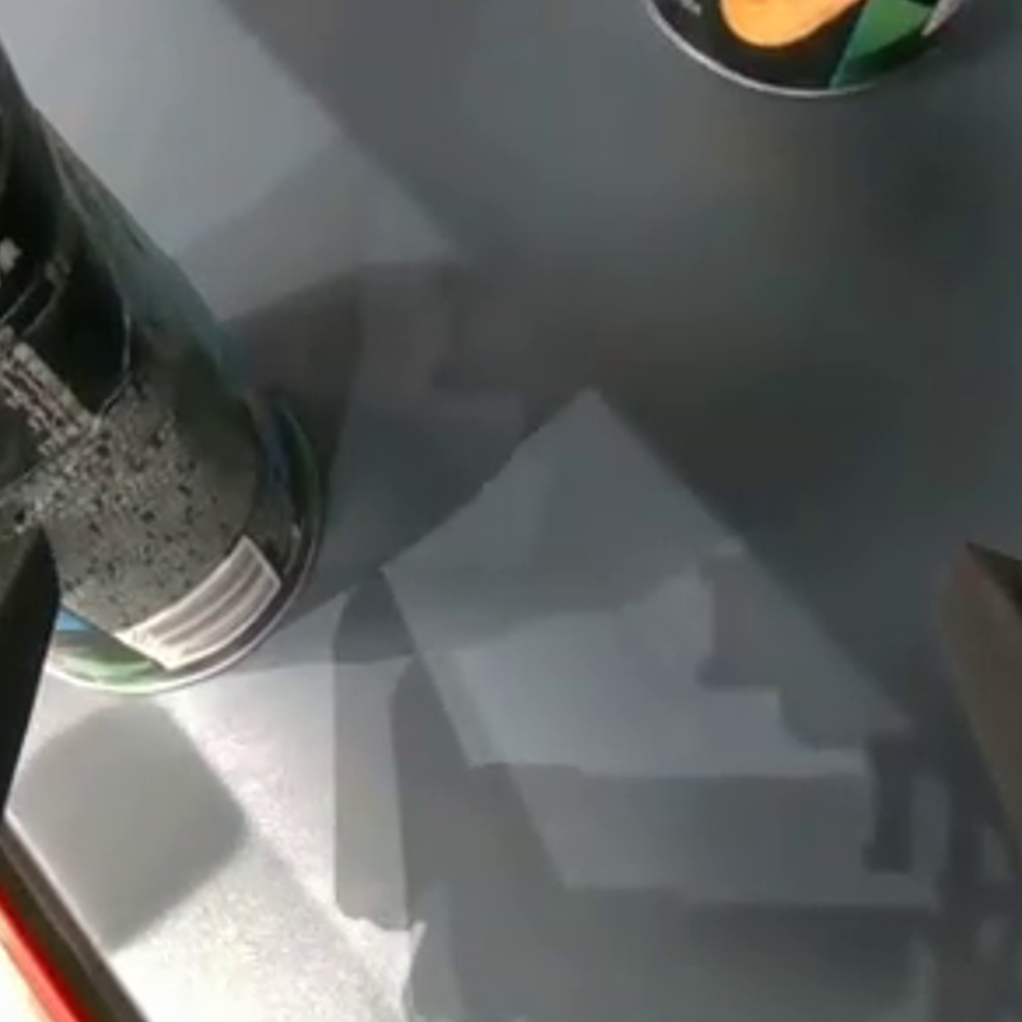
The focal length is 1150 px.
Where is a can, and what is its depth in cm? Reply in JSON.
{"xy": [803, 36], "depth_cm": 22.0}
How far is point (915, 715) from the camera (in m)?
0.218
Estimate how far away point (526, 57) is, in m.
0.260
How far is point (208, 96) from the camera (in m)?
0.259
